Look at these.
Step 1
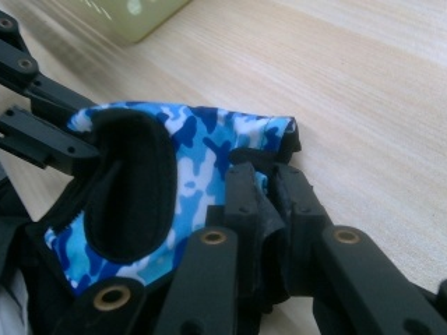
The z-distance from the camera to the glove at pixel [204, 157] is 9.8 cm.
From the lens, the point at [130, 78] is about 19.7 cm away.
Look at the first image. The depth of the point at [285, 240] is 7.6 cm.
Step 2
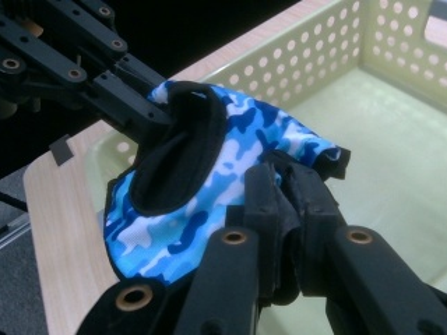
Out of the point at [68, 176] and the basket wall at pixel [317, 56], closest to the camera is the basket wall at pixel [317, 56].
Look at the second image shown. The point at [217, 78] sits 24.6 cm from the camera.
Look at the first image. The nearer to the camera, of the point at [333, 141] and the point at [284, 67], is the point at [333, 141].
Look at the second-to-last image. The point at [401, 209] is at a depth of 11.7 cm.
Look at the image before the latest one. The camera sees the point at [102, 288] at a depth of 5.6 cm.
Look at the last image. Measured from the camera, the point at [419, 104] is 26.3 cm away.
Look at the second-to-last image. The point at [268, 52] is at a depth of 17.5 cm.
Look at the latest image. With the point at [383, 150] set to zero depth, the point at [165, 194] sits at -14.5 cm.
